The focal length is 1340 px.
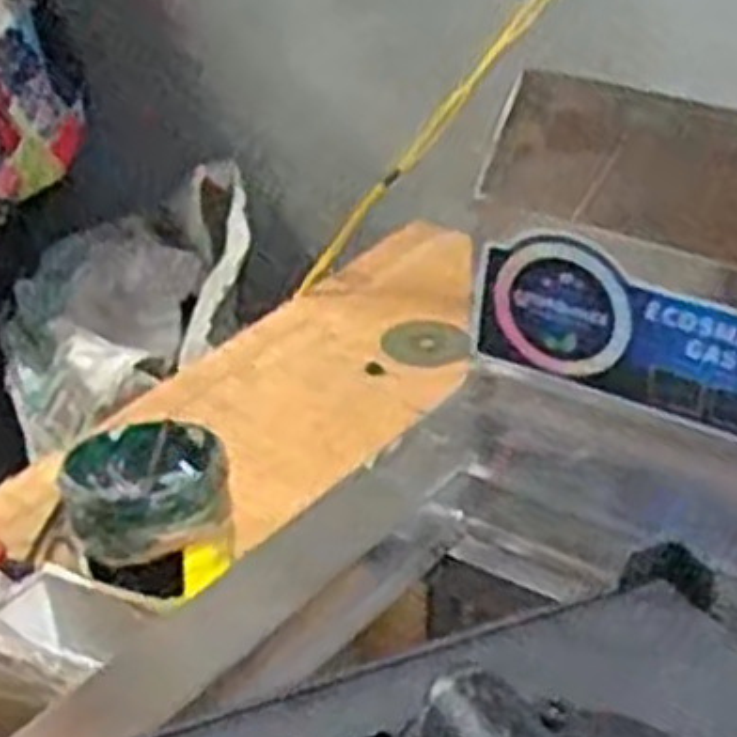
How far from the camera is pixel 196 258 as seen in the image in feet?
5.36

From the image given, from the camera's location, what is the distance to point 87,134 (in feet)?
5.07

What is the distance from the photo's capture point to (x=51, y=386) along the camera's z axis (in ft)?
5.30

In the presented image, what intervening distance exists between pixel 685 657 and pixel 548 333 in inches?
7.90

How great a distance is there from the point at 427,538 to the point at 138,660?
15.7 centimetres

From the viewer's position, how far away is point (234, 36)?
1.59 m

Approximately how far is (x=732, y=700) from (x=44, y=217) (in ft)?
4.04

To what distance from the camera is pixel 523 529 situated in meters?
0.64

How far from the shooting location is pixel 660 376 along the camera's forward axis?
2.025 ft

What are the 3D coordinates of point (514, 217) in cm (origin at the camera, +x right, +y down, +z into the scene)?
(6.8, -6.9, 64.0)

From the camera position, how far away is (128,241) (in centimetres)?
168.3

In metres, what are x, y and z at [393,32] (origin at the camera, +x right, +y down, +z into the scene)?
(0.027, -0.372, 1.552)

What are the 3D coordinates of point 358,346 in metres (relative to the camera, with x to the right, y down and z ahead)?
(-0.011, -0.019, 1.304)

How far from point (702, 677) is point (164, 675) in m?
0.20

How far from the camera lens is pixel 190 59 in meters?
1.62

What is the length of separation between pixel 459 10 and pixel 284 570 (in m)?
1.09

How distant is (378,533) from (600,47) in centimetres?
79.4

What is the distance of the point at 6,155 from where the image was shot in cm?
150.5
